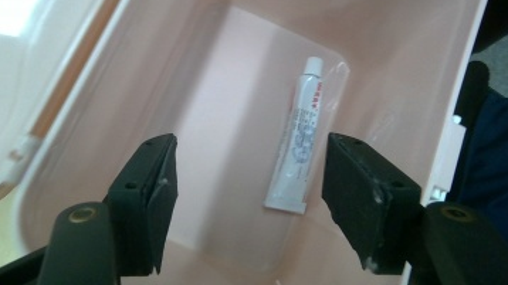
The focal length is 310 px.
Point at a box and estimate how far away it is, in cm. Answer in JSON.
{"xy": [410, 74], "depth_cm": 18.7}
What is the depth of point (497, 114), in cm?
33.9
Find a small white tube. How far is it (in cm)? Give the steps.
Pixel: (298, 145)
Edge pixels: (283, 210), (314, 58)
Span in pixels = √((314 - 283)² + (210 - 58)²) = 155 px
Physical span ≈ 13.0 cm
Depth = focal length × physical span / span in pixels = 310 × 13.0 / 155 = 26.0 cm
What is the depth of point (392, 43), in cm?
21.8
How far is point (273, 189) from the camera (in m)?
0.247
